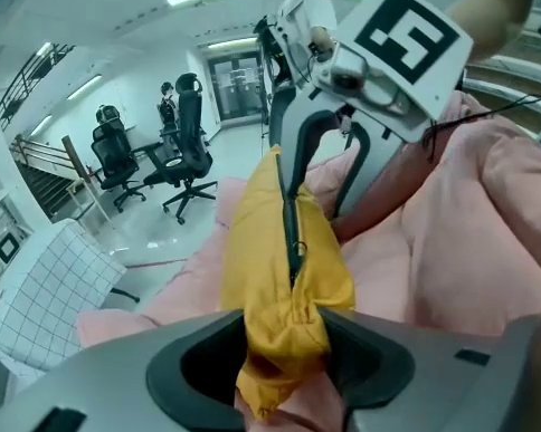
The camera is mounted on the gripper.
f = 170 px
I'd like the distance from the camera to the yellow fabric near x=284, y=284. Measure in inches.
The depth is 3.6 inches.
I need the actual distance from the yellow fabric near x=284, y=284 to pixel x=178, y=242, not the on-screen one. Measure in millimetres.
Close to 1389 millimetres.
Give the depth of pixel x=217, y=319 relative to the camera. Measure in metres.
Roughly 0.068 metres from the viewpoint.
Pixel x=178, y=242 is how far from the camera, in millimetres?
I'd estimate 1252 millimetres.
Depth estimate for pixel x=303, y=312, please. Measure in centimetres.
8.1 centimetres from the camera.
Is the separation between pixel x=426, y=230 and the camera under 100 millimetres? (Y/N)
N
